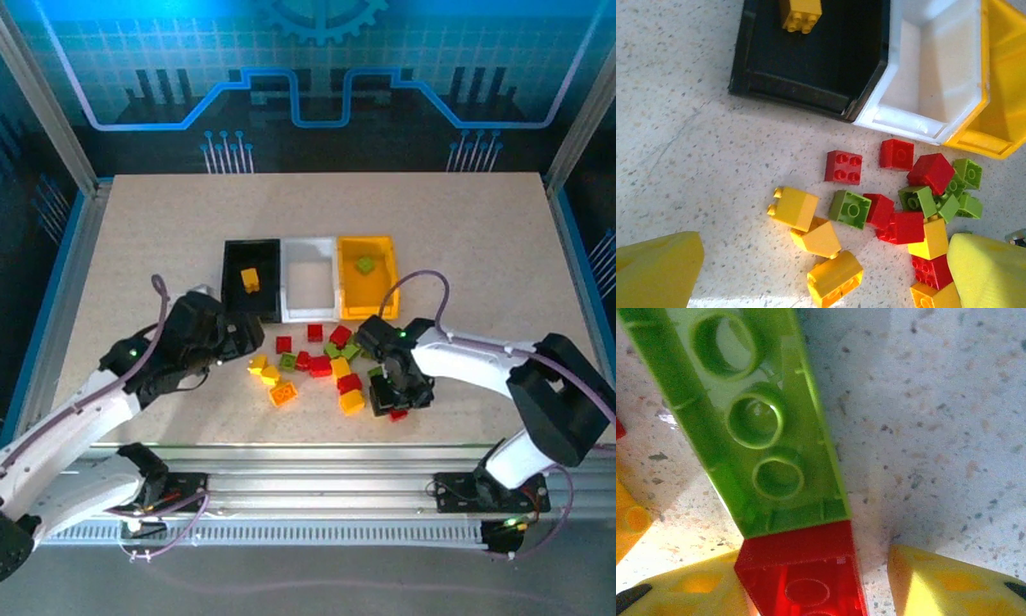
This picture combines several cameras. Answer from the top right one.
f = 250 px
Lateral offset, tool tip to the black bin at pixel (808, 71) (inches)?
Should be 0.7 in to the left.
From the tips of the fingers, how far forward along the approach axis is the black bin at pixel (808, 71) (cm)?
20.6 cm along the approach axis.
